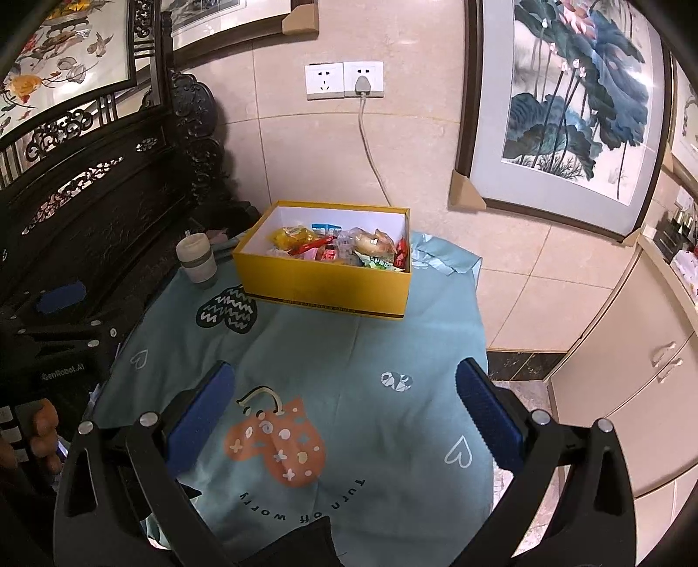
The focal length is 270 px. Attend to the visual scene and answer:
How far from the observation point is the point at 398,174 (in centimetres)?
59.1

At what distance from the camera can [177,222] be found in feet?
1.937

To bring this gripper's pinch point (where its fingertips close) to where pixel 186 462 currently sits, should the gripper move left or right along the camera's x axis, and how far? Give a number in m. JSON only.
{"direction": "left", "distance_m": 0.052}

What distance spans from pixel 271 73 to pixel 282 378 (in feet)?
2.110

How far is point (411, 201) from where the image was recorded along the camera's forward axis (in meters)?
0.633

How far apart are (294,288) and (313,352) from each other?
123mm

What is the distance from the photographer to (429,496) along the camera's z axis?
0.852 ft

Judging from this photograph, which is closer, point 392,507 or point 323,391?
point 392,507

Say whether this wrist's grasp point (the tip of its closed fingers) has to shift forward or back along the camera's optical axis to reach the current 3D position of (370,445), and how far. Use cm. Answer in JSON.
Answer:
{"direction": "forward", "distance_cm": 19.8}

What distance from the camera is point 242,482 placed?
0.898ft

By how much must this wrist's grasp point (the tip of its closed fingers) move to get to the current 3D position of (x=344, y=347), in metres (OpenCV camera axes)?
(-0.005, 0.071, 0.326)

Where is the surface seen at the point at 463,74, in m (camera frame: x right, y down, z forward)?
(0.248, -0.447, 0.392)

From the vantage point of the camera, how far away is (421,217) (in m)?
0.658

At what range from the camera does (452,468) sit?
0.286 meters

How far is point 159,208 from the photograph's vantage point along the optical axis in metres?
0.515

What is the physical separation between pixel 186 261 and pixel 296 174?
345 mm

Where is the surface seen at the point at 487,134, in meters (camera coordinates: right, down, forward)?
(0.301, -0.323, 0.446)

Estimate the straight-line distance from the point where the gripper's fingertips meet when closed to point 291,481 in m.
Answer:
0.286

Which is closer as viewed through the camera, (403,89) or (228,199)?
(403,89)

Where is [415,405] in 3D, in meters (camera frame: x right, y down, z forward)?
(0.104, 0.183, 0.370)

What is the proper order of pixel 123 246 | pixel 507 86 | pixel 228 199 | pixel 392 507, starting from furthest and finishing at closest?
1. pixel 228 199
2. pixel 123 246
3. pixel 507 86
4. pixel 392 507

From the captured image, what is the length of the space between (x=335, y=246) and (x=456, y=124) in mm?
394

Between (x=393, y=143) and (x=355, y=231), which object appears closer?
(x=393, y=143)

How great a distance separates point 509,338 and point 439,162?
0.760 m

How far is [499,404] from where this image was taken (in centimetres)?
7.2

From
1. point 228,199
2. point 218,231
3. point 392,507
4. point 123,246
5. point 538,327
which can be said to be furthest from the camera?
point 538,327

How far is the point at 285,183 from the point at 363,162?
0.213 m
